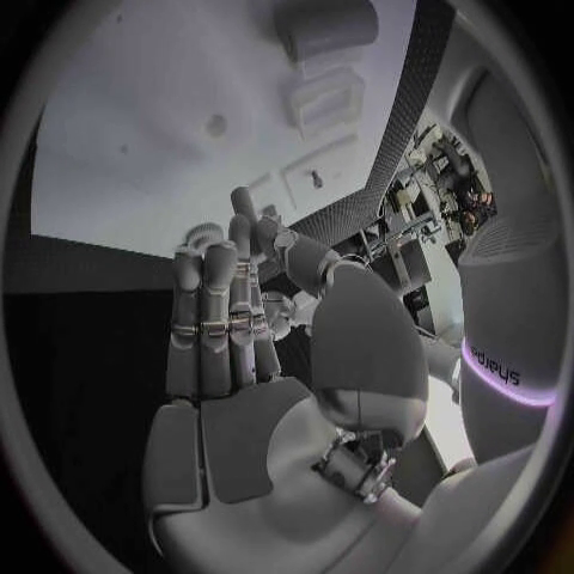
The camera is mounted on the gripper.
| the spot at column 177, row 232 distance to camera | 20 cm |
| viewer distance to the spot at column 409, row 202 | 102 cm |
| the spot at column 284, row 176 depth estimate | 20 cm |
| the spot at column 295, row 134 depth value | 14 cm |
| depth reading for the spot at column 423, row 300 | 219 cm |
